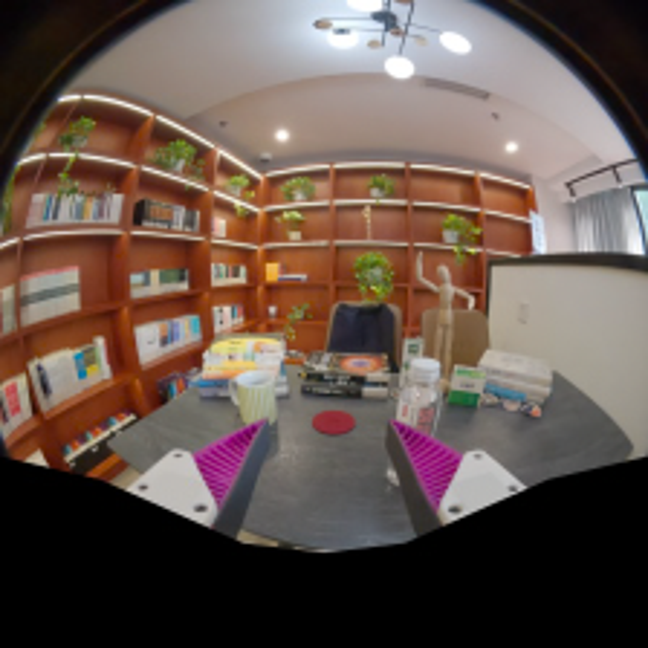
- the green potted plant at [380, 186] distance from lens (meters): 2.24
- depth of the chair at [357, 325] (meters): 1.25
